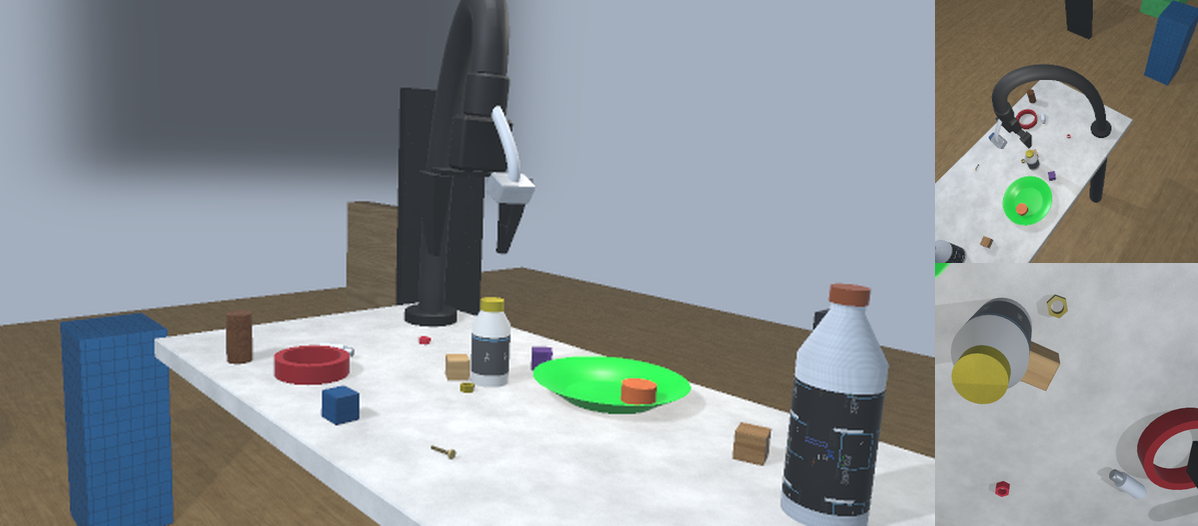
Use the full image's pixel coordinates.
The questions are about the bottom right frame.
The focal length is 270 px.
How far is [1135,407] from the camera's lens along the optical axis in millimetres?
291

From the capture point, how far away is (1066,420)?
0.291m

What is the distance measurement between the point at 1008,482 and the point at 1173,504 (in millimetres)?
219

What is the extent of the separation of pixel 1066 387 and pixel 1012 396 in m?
0.054

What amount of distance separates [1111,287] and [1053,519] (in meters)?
0.295

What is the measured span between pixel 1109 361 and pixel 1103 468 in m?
0.136

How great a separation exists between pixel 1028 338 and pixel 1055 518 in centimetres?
26.8

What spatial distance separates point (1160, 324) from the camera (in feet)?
0.821

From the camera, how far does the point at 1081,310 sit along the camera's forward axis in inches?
9.36

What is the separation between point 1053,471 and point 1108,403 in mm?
108

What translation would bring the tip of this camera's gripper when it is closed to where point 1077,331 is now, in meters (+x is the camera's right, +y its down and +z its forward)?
(0.014, -0.079, 0.150)

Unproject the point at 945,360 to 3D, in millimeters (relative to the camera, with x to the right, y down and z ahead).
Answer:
(-112, -31, 249)

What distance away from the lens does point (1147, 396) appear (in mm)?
285

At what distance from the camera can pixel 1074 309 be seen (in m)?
0.237

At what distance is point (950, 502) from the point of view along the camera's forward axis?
0.337 meters

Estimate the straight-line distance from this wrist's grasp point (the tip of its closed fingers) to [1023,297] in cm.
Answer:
17.1

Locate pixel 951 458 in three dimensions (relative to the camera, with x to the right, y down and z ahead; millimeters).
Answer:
(-130, 73, 304)

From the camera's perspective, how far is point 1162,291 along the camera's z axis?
23.6 cm

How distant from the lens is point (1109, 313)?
24.1 centimetres

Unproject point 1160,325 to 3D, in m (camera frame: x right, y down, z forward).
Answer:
(0.085, -0.062, 0.250)
